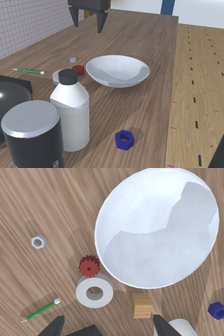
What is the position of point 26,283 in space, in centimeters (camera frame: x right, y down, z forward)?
(-16.1, 6.0, 27.7)

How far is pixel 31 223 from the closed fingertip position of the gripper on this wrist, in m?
0.192

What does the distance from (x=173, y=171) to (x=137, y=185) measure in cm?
4.7

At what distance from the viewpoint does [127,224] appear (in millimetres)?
240

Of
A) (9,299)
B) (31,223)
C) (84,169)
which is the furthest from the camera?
(9,299)

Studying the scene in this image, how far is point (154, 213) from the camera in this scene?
236mm

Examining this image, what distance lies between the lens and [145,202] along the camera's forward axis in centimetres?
22.9

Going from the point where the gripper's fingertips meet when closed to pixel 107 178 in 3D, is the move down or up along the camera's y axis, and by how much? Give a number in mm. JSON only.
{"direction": "up", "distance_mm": 171}

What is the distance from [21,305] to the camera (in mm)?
295

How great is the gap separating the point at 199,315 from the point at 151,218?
261 mm

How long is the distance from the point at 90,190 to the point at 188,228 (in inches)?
6.61

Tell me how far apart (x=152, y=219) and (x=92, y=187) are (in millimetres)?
107

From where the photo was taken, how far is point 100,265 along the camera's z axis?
0.271 m

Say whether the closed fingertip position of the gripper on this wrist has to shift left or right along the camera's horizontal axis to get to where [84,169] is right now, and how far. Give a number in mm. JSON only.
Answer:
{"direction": "left", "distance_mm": 36}

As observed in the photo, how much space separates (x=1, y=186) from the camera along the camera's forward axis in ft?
0.697

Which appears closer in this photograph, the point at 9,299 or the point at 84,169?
the point at 84,169

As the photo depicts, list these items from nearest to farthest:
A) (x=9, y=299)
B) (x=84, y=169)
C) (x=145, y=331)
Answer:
1. (x=84, y=169)
2. (x=9, y=299)
3. (x=145, y=331)

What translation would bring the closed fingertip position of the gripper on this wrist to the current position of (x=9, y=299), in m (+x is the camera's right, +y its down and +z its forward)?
(-0.198, 0.032, 0.151)

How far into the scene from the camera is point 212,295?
12.38 inches

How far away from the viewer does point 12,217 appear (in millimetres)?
230

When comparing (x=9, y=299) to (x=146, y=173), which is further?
(x=9, y=299)

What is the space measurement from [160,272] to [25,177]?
260 millimetres

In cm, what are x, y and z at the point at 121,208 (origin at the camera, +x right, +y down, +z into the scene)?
(1.4, -6.5, 22.3)

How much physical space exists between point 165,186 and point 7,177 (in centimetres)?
22.6

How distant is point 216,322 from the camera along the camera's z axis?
0.347m

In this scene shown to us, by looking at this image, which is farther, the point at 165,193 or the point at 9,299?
the point at 9,299

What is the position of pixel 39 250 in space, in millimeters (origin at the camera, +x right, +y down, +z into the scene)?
(-125, -3, 253)
